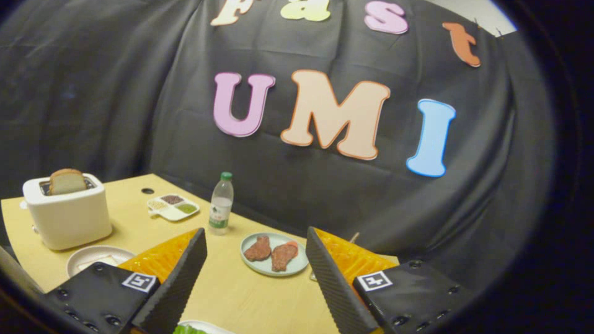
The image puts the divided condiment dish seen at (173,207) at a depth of 0.597 m.
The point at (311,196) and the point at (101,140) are 0.981 m apart.
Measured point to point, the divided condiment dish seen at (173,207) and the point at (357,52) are 0.917 m apart.
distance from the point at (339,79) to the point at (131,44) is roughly 0.974 m
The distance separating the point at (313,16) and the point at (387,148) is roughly 0.663 m.
